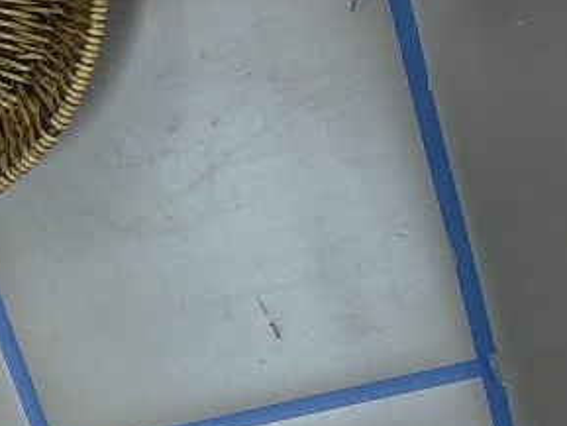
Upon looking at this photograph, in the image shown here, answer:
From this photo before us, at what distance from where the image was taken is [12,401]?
0.485 metres

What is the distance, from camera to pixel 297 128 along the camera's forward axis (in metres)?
0.428

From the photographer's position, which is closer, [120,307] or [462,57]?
[462,57]

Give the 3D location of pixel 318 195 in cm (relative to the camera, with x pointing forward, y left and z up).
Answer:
(43.6, -1.7, 0.9)

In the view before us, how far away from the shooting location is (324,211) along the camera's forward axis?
0.438 m

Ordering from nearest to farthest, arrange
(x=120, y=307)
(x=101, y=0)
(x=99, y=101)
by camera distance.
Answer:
(x=101, y=0) < (x=99, y=101) < (x=120, y=307)

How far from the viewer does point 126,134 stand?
17.25 inches

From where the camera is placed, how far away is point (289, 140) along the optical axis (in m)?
0.430

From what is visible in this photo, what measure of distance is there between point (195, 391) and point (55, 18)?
196 millimetres

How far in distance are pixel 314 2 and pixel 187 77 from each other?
0.069 metres

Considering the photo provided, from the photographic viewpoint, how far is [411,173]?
428 mm

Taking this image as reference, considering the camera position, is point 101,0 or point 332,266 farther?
point 332,266

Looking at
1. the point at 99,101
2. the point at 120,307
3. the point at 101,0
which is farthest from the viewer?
the point at 120,307

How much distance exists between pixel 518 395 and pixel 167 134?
0.709ft

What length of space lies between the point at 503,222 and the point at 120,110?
0.190 metres

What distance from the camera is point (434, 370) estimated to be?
0.454 metres

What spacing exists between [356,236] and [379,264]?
0.018 metres

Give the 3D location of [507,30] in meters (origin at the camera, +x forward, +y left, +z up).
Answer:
(0.404, -0.102, 0.083)

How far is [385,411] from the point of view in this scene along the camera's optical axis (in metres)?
0.463

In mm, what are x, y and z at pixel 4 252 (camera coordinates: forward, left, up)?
(462, 137, -19)

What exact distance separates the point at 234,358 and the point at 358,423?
0.071m

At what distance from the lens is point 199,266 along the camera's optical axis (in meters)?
0.453

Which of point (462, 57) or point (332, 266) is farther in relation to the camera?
point (332, 266)
